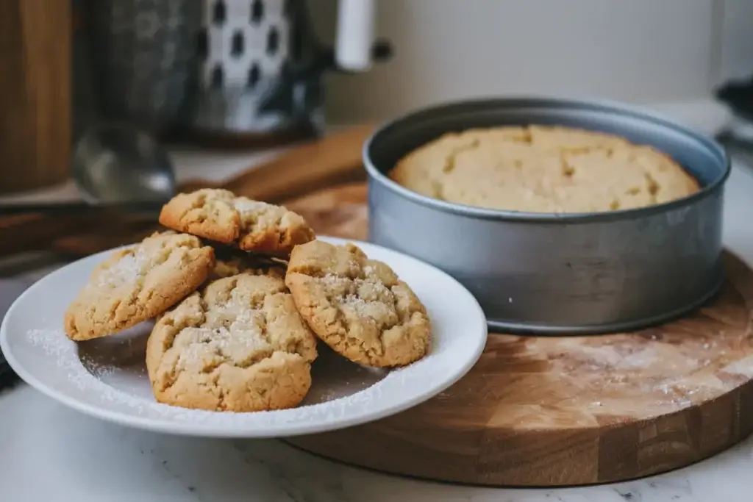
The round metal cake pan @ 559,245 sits 789 mm from the camera.
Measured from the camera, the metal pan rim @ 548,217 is 780 mm away.
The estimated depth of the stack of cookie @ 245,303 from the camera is 728 mm.
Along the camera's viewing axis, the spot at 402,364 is 720 mm out.
